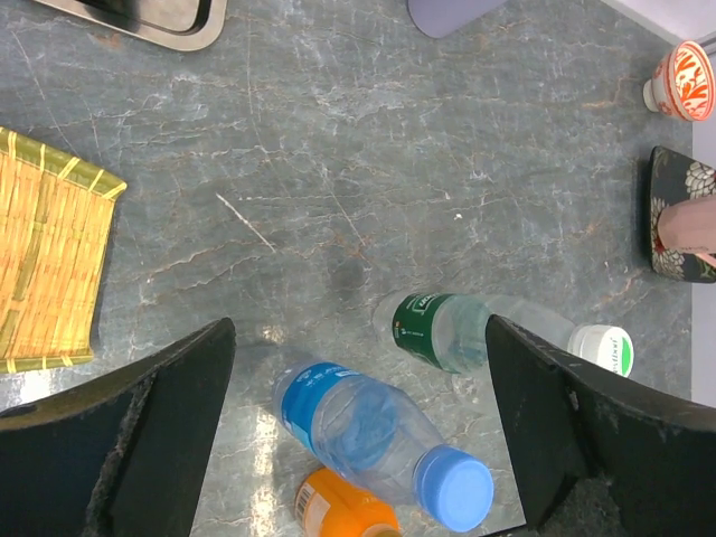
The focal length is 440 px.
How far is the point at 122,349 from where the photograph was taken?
1.059ft

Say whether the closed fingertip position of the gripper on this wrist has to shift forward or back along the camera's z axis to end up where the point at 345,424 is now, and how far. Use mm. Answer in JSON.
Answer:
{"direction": "forward", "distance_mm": 106}

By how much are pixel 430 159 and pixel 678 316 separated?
0.521 meters

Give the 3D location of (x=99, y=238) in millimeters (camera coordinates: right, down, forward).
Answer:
(-181, -21, 296)

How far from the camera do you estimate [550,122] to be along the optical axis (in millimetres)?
558

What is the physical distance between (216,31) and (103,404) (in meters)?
0.360

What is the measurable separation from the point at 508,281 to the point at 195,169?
1.173 feet

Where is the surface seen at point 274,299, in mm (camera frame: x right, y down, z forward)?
(-78, 25, 379)

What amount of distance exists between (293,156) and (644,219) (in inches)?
21.52

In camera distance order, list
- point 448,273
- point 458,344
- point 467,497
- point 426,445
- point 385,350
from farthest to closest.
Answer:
point 448,273, point 385,350, point 458,344, point 426,445, point 467,497

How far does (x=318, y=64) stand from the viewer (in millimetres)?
406

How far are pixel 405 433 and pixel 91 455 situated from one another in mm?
176

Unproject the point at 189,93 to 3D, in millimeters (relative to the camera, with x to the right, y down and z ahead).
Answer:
(-142, -143, 351)

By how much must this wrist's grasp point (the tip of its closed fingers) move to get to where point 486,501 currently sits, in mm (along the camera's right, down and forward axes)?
(57, 87, 48)

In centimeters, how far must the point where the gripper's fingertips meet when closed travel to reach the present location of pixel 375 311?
27.4

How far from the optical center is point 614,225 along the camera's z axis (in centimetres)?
61.7

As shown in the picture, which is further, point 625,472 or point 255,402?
point 255,402

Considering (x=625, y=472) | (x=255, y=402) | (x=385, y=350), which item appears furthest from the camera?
(x=385, y=350)

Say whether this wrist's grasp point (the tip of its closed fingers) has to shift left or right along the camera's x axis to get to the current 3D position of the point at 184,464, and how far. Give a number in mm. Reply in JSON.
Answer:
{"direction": "left", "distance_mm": 43}

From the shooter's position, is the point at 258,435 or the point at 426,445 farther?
the point at 258,435

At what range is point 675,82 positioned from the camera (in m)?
0.614

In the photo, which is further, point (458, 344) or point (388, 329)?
point (388, 329)

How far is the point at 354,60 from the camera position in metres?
0.424

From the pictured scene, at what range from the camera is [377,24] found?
438mm

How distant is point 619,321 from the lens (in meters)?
0.613

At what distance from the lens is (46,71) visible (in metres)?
0.306

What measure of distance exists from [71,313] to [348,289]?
22.0 centimetres
